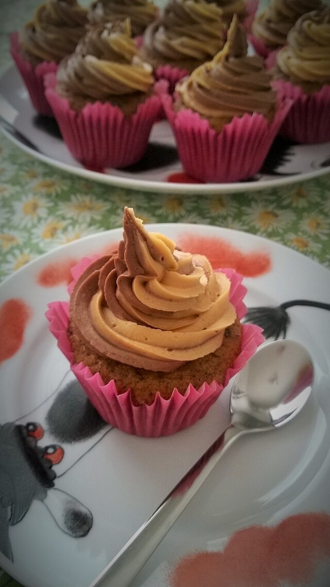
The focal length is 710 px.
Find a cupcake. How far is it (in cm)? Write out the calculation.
Location: (152, 332)
Opposite edges: (124, 211), (187, 425)
Span in pixels = sqrt((187 - 124)**2 + (425 - 211)**2) = 223 px
Physical span ~ 8.0 cm
Depth = focal length * physical span / span in pixels = 710 * 8.0 / 223 = 25.5 cm
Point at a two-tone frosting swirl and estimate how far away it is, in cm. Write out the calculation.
Location: (151, 303)
Opposite edges: (75, 287), (235, 318)
Span in pixels = sqrt((235 - 75)**2 + (318 - 287)**2) = 163 px
Physical span ~ 5.8 cm
Depth = focal length * physical span / span in pixels = 710 * 5.8 / 163 = 25.3 cm
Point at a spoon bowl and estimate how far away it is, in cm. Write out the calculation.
Location: (271, 387)
Opposite edges: (237, 428), (304, 347)
Span in pixels = sqrt((304 - 237)**2 + (428 - 347)**2) = 105 px
Physical span ~ 4.0 cm
Depth = focal length * physical span / span in pixels = 710 * 4.0 / 105 = 27.0 cm
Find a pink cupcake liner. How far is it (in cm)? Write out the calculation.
Location: (160, 408)
Opposite edges: (77, 379), (241, 368)
Span in pixels = sqrt((241 - 77)**2 + (379 - 368)**2) = 164 px
Physical span ~ 5.9 cm
Depth = focal length * physical span / span in pixels = 710 * 5.9 / 164 = 25.5 cm
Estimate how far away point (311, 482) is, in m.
0.244
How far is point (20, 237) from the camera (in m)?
0.352
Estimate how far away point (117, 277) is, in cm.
25.6
